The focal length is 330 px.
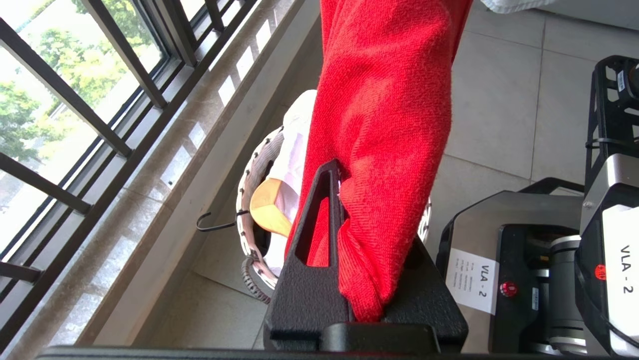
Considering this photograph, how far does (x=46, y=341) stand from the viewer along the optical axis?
0.575m

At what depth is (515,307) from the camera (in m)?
0.635

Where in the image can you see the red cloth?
[394, 124]

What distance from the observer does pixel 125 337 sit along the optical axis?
708 millimetres

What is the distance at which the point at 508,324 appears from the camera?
0.625 meters
